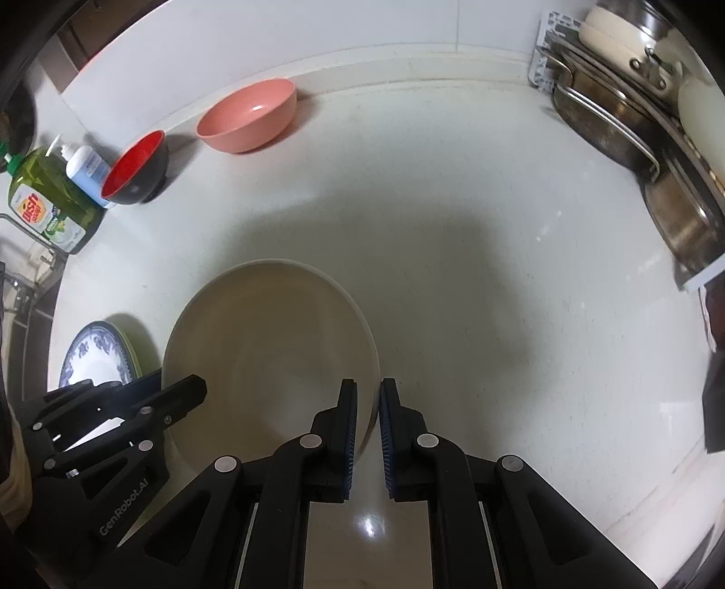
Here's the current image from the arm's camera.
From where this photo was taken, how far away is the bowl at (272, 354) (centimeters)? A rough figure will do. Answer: 16
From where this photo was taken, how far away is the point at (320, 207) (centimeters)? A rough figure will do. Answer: 22
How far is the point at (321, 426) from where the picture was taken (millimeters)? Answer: 85
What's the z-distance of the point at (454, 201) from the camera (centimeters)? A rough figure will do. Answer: 21
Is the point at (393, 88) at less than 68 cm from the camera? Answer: Yes.
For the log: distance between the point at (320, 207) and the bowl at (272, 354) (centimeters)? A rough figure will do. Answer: 13
